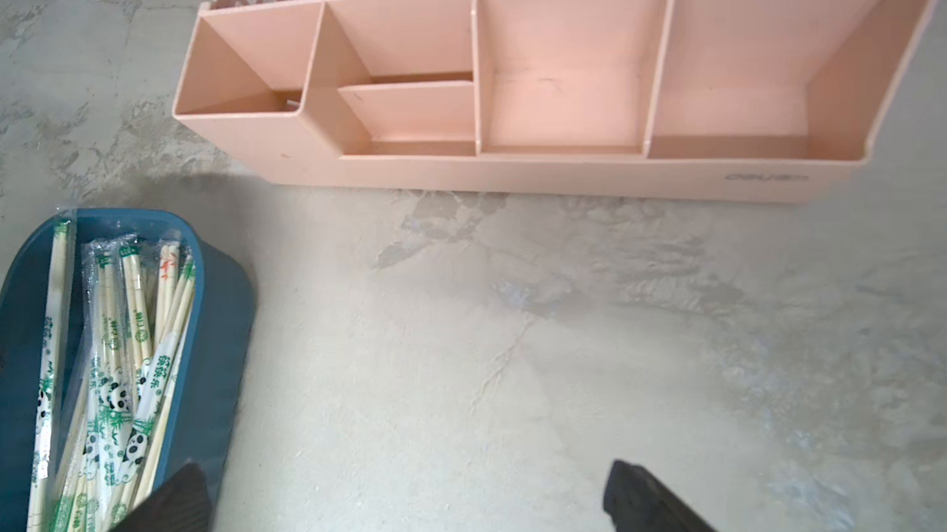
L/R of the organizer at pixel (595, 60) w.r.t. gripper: Right
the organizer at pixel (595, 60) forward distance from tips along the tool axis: 19.1 centimeters
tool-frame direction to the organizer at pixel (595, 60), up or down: Up
